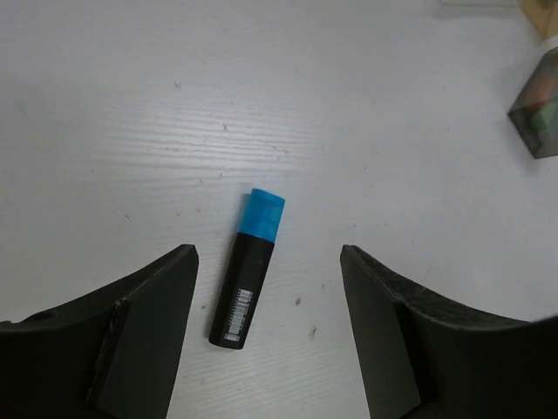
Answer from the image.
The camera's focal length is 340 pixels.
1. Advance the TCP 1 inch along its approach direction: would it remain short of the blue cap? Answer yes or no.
yes
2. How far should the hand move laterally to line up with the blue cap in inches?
0.3 inches to the left.
